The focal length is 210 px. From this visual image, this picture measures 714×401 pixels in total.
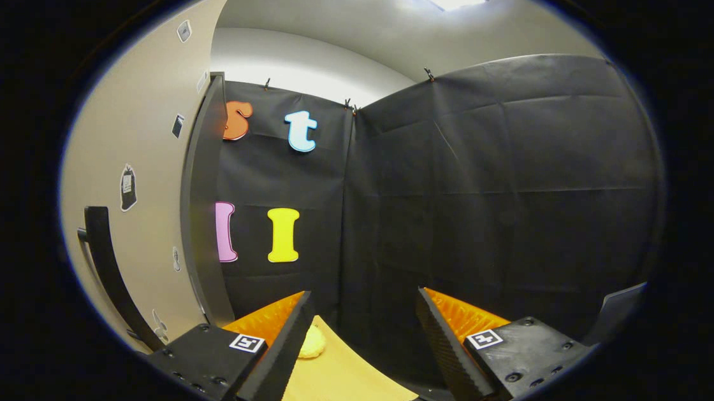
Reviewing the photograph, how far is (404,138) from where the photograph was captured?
89.9 cm

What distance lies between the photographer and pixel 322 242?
1.052 m

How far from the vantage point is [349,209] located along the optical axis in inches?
44.22

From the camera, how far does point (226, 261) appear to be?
0.753 metres

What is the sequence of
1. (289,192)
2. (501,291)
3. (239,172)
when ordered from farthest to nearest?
(289,192), (239,172), (501,291)

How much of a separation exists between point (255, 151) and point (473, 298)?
1158mm

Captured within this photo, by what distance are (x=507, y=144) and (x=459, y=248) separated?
45.0 cm

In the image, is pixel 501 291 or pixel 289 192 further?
pixel 289 192

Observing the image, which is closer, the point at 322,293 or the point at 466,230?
the point at 466,230

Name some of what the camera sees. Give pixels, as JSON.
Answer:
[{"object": "cabinet door", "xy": [139, 177]}, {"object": "desk", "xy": [336, 387]}]

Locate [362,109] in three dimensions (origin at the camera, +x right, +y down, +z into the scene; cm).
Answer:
(3.1, -66.7, 119.3)

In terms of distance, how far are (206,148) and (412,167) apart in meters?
0.764

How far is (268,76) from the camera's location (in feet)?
3.084

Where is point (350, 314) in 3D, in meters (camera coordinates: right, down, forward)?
(-0.044, 0.755, 1.018)

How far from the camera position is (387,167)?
966mm

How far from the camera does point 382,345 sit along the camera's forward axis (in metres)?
0.828

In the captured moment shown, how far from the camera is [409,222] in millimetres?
827

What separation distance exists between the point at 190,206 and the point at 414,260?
788mm
